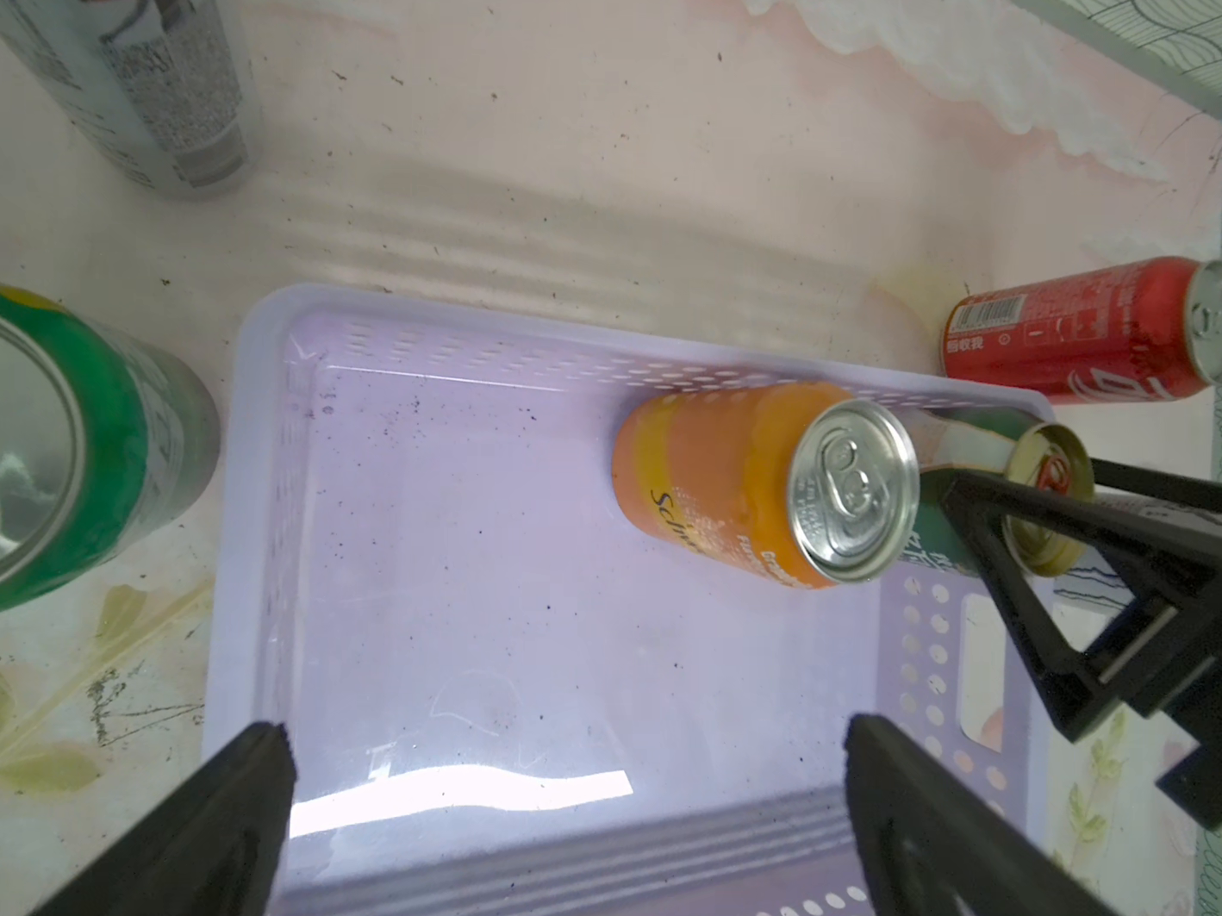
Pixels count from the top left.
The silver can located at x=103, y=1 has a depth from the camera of 0.118 m.
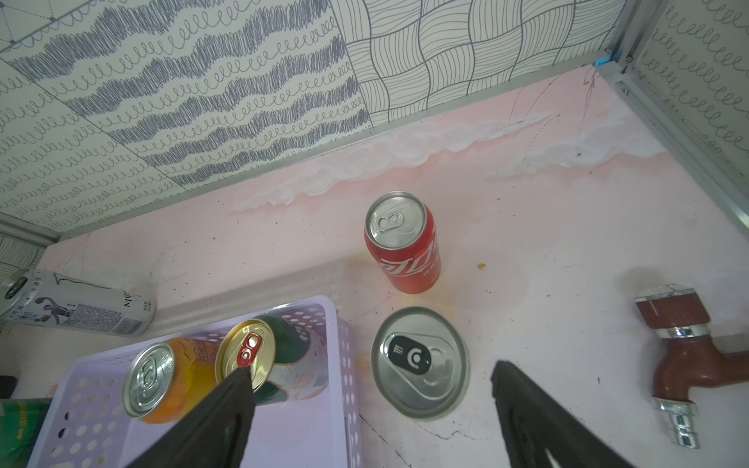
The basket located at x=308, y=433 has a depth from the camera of 0.275 m.
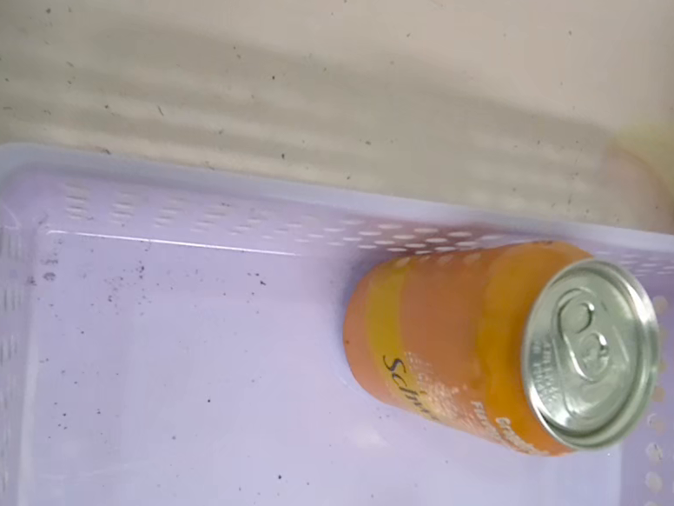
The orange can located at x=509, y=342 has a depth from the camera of 0.169 m.
